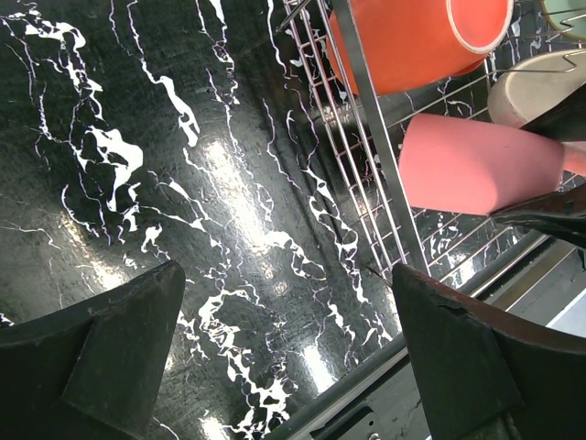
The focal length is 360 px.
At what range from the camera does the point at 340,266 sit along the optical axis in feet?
1.151

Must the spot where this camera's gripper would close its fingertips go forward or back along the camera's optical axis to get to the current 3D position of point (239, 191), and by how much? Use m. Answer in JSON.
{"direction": "forward", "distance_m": 0.144}

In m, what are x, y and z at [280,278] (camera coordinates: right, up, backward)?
(-0.012, -0.050, -0.324)

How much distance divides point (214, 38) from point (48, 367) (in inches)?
10.18

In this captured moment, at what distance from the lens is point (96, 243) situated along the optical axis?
253 millimetres

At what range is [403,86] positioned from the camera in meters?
0.258

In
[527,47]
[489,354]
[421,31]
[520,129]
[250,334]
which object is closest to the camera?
[489,354]

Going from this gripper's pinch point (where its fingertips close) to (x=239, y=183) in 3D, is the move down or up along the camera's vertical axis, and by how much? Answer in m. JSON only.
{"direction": "up", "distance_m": 0.052}

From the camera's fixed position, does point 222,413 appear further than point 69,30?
Yes

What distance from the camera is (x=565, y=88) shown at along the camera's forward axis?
32.2 cm

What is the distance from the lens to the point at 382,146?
8.41 inches

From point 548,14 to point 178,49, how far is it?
379 millimetres

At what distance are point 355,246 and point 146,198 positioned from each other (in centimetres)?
19.7

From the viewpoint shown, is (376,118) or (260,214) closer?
(376,118)

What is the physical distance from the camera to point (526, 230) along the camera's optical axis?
1.566ft

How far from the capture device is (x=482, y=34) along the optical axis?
20.9 centimetres

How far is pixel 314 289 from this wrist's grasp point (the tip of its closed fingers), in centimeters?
19.9

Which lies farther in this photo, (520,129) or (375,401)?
(375,401)

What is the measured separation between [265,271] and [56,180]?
172 mm

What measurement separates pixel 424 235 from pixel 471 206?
0.430 feet

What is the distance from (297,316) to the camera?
338 mm

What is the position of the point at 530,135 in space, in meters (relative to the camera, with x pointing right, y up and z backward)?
(0.167, 0.062, -0.249)

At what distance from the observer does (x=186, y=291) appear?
0.943ft

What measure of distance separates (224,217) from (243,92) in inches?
3.96

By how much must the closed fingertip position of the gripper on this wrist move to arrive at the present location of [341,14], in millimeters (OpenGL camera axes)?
(27, 130, -39)

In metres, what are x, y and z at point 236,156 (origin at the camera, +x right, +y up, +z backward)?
(-0.046, 0.054, -0.287)

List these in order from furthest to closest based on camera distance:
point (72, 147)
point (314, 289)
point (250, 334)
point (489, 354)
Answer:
1. point (314, 289)
2. point (250, 334)
3. point (72, 147)
4. point (489, 354)
